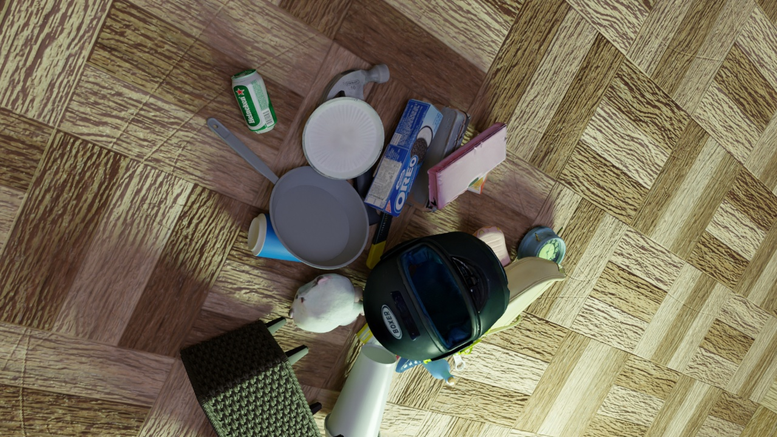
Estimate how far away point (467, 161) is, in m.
1.107
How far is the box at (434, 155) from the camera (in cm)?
113.3
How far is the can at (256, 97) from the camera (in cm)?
94.7
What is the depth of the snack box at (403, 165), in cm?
108.8
